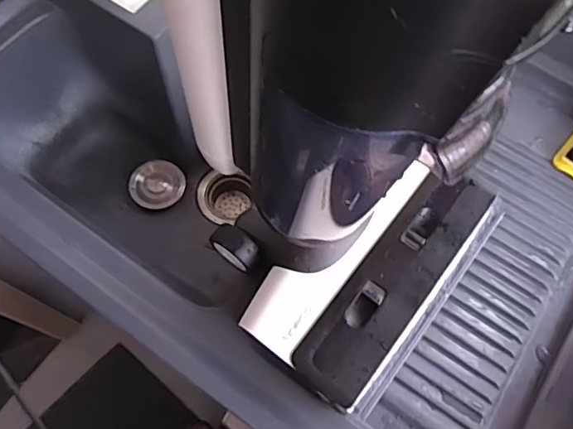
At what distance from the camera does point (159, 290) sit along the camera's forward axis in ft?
1.751

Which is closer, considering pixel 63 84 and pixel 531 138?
pixel 531 138

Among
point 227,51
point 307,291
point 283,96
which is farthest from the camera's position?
point 307,291

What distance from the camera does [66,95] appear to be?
766 millimetres

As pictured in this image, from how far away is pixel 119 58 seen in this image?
788 millimetres

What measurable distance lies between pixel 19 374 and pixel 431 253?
125.0 centimetres

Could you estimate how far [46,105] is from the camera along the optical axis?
0.750m

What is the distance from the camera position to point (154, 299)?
0.528 m

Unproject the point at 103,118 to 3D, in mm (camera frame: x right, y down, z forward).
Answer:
(-292, -153, 825)

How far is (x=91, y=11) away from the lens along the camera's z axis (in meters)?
0.726

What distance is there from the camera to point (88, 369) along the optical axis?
1.353 meters

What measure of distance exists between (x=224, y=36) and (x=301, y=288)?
270 millimetres

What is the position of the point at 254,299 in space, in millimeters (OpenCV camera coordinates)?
(-31, 82, 497)

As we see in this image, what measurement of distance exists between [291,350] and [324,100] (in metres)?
0.285

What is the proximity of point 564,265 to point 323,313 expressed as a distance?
298 millimetres

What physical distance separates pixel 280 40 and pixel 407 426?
1.370ft

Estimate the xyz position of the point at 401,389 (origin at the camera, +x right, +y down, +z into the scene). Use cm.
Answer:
(11.5, 17.4, 50.8)

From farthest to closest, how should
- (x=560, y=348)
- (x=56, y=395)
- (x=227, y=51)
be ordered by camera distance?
(x=56, y=395), (x=560, y=348), (x=227, y=51)

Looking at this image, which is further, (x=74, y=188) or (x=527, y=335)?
(x=74, y=188)

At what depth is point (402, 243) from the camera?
0.492 metres

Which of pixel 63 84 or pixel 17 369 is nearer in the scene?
pixel 63 84

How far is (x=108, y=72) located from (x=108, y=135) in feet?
0.346

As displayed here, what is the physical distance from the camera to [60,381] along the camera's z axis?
1.344 m
